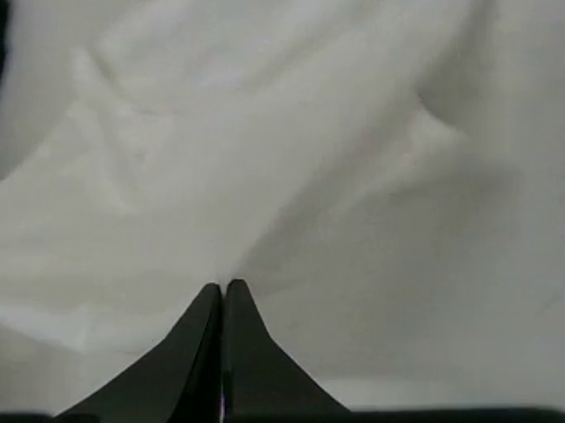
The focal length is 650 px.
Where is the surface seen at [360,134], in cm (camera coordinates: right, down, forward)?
(3.0, -3.0, 25.3)

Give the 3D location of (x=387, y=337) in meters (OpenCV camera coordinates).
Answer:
(0.038, 0.046, 0.241)

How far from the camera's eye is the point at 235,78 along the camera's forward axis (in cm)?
31.4

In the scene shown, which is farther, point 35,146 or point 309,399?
point 35,146

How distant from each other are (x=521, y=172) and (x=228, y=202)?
0.470 feet

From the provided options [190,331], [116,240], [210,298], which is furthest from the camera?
[116,240]

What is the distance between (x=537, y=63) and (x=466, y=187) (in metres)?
0.045

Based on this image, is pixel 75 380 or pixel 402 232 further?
pixel 75 380

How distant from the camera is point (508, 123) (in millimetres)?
211

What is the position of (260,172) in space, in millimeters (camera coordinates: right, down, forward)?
(-10, -17, 293)

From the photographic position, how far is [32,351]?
48.6 cm

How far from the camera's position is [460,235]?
222 mm

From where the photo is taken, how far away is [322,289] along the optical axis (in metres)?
0.266

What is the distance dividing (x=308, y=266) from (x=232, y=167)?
67 mm

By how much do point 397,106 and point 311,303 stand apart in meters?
0.087

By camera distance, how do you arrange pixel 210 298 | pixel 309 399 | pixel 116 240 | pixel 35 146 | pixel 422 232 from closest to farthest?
pixel 309 399 < pixel 210 298 < pixel 422 232 < pixel 116 240 < pixel 35 146

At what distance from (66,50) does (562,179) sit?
37.6 centimetres

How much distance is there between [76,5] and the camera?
0.457 meters

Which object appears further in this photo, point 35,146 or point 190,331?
point 35,146

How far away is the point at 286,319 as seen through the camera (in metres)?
0.279

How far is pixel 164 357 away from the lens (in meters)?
0.099

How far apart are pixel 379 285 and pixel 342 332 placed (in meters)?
0.026

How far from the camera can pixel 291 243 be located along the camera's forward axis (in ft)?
0.924
